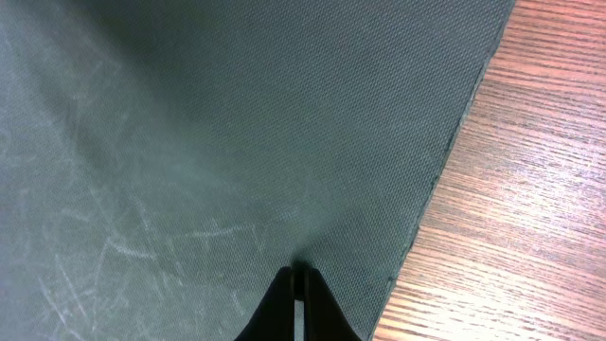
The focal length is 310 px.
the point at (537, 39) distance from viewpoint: 0.15 m
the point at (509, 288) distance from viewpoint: 0.17 m
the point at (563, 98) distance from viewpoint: 0.15 m
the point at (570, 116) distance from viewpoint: 0.16 m
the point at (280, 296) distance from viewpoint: 0.07 m
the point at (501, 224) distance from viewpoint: 0.17 m
